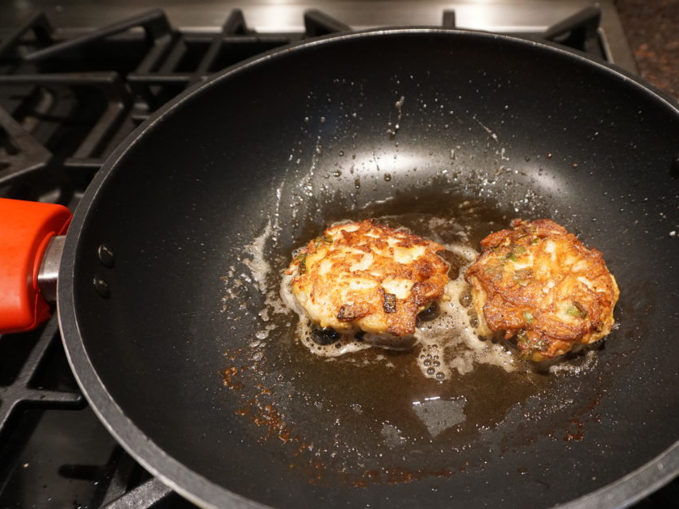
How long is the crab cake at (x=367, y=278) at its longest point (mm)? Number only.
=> 76
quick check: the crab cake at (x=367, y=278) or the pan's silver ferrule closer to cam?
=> pan's silver ferrule
